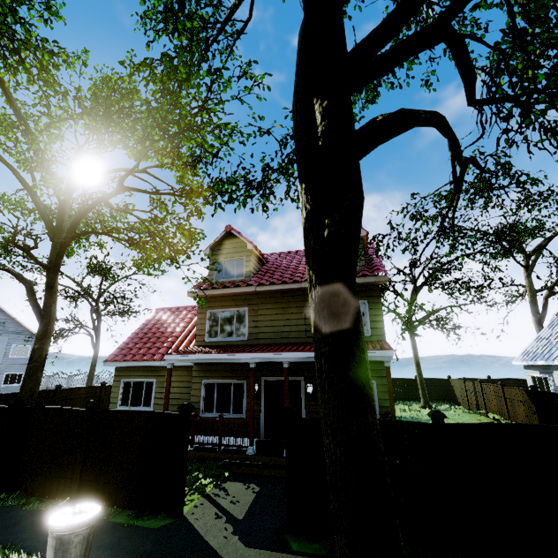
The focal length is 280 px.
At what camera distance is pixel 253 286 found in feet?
39.6

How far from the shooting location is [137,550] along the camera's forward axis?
505 cm

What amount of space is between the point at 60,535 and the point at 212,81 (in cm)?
977

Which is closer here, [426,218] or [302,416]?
[426,218]

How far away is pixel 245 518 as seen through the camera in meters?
6.00

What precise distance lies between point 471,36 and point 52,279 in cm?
1638

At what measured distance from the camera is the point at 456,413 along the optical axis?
1794cm

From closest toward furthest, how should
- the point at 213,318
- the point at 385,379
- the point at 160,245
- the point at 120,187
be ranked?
the point at 385,379
the point at 120,187
the point at 213,318
the point at 160,245

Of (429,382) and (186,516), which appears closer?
(186,516)

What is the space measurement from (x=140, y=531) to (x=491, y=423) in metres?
7.06

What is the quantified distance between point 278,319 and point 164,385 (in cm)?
652

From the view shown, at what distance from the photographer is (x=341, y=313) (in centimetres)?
281

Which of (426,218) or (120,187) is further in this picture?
(120,187)

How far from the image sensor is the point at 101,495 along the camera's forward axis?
6.72 metres

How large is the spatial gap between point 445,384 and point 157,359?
873 inches

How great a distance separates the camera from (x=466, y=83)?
141 inches

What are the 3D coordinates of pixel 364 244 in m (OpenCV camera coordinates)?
(3.77, -1.55, 12.49)

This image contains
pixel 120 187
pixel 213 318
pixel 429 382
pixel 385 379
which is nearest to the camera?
pixel 385 379

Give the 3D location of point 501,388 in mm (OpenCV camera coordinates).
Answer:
(11359, 5571, 14473)

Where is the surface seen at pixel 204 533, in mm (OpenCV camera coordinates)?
(-1457, 4970, 5534)

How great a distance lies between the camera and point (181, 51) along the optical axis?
623cm

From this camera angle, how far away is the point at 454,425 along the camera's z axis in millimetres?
5291

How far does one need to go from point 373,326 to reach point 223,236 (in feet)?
25.9
